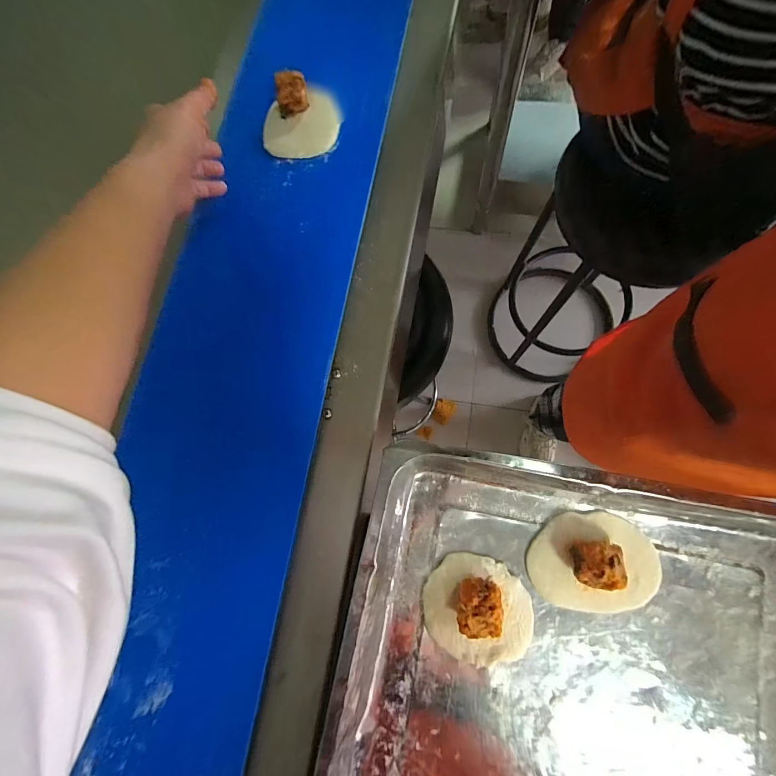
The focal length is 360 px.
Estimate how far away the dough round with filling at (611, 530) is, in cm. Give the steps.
Opposite edges: (525, 563), (661, 564)
Physical size ~ 11.5 cm
Size in the image = sqrt((661 - 525)**2 + (564 - 563)**2) = 136 px
Depth = focal length * physical size / size in the image = 360 * 11.5 / 136 = 30.4 cm
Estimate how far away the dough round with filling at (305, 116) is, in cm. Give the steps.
Opposite edges: (296, 70), (296, 160)
Physical size ~ 9.6 cm
Size in the image = 160 - 70 = 90 px
Depth = focal length * physical size / size in the image = 360 * 9.6 / 90 = 38.4 cm
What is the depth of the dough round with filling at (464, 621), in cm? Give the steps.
Opposite edges: (477, 554), (477, 668)
Physical size ~ 9.7 cm
Size in the image = 668 - 554 = 114 px
Depth = focal length * physical size / size in the image = 360 * 9.7 / 114 = 30.6 cm
